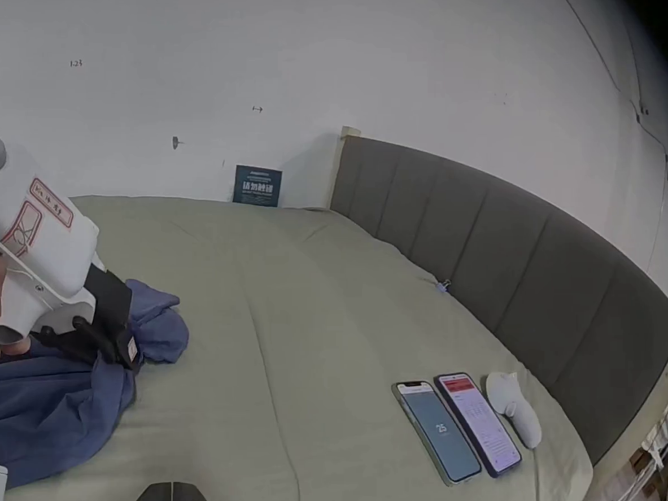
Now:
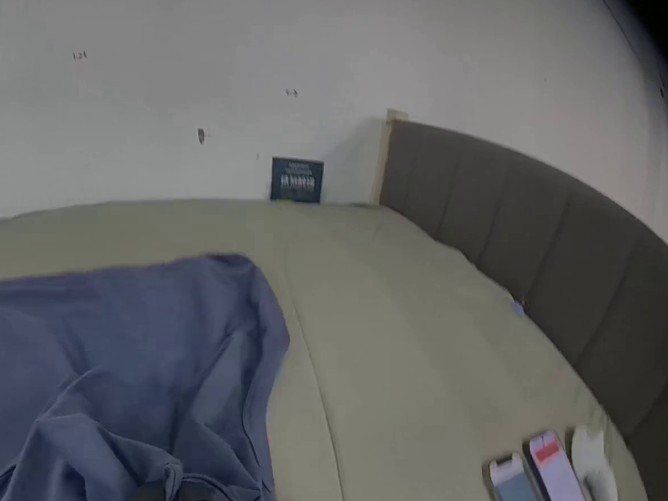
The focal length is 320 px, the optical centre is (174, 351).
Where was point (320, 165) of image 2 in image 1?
[278, 173]
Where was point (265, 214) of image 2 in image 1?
[227, 214]
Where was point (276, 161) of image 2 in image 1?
[239, 169]
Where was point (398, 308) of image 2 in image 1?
[325, 278]
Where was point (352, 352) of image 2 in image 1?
[281, 301]
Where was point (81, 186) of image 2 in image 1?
[65, 180]
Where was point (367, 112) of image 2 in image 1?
[324, 128]
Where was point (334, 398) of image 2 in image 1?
[262, 326]
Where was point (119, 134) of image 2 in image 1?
[103, 137]
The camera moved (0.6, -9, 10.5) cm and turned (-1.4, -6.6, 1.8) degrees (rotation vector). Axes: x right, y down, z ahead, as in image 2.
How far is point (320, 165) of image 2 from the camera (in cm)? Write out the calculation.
In image 1: (278, 173)
Lens distortion: too large to triangulate
Estimated depth ≈ 84.2 cm
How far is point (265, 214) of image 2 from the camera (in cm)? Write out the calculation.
In image 1: (227, 214)
Lens distortion: too large to triangulate
Estimated depth ≈ 70.0 cm
